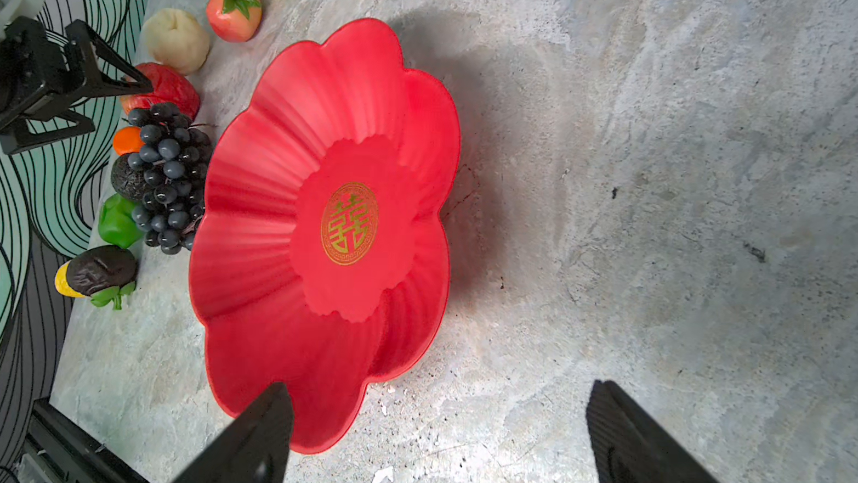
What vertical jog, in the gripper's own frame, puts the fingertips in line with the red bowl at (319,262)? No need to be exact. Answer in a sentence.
Go 9 cm down.
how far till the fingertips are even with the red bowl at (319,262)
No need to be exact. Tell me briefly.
Approx. 17 cm.
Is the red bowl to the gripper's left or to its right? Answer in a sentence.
For the red bowl, it's left.
